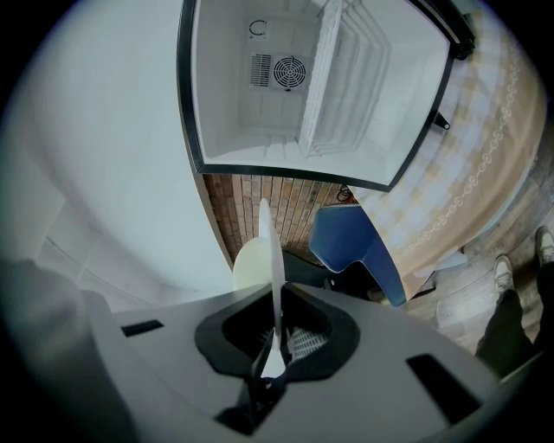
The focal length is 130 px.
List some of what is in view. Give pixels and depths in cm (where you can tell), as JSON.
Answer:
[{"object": "plate", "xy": [270, 255]}, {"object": "fridge", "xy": [260, 112], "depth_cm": 29.8}, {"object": "chair", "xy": [355, 250], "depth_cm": 73.4}]

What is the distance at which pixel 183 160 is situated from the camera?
1.464 ft

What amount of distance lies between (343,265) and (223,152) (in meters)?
0.87

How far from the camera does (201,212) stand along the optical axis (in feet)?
2.21

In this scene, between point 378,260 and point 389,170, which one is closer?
point 389,170

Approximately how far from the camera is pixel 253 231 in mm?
1070

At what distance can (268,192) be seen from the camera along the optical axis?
0.78 meters

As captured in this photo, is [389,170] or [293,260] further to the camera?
[293,260]

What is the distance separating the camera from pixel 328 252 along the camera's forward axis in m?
0.74

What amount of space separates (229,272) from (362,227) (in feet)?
4.58

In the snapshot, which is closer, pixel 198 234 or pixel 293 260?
pixel 198 234

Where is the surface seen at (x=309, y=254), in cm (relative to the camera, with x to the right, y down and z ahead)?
(36.9, 43.2, 150.2)

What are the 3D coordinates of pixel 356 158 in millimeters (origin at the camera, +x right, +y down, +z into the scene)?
(208, -161, 302)

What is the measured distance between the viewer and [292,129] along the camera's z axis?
334 mm

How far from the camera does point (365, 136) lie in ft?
1.00

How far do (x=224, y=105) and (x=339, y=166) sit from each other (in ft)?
0.95

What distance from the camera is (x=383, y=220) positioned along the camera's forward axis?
0.33 m

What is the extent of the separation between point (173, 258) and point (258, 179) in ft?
4.00
